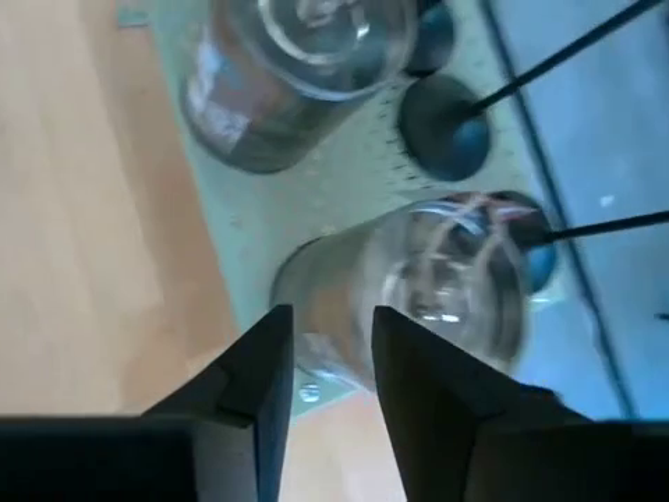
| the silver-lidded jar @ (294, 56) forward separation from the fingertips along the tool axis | 2.9 in |
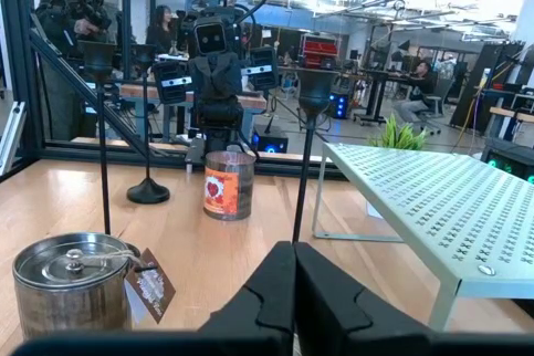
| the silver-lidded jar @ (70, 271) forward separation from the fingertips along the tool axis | 4.8 in |
